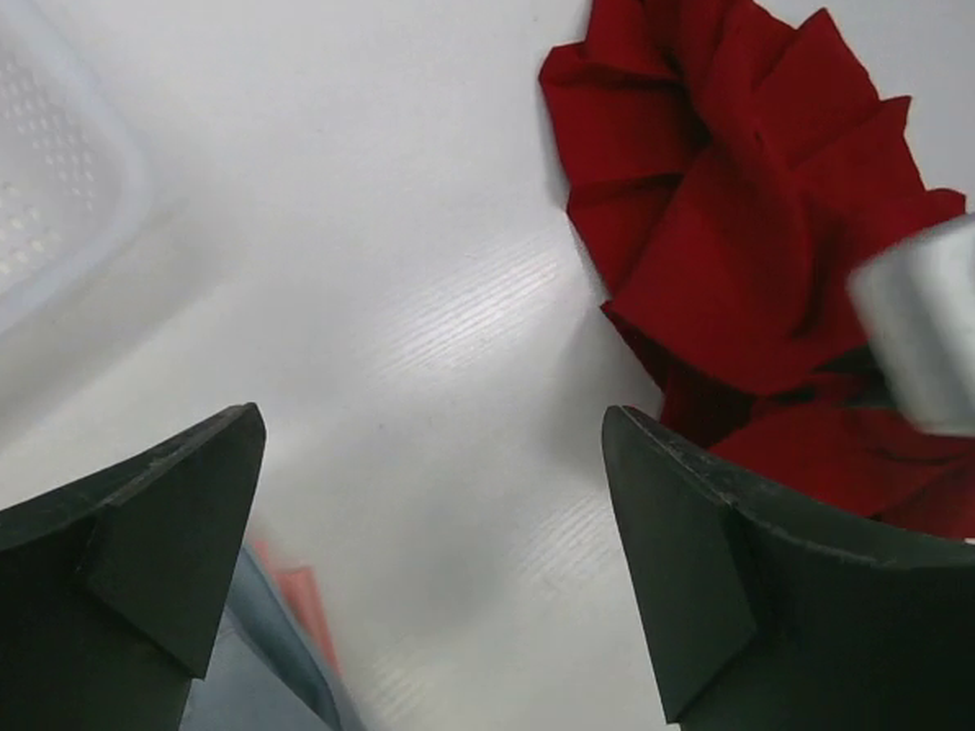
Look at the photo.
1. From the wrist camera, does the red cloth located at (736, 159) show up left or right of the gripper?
Right
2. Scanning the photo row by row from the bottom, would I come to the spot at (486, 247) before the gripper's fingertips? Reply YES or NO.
NO
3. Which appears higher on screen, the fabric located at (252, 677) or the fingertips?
The fingertips
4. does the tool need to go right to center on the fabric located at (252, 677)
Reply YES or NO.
NO
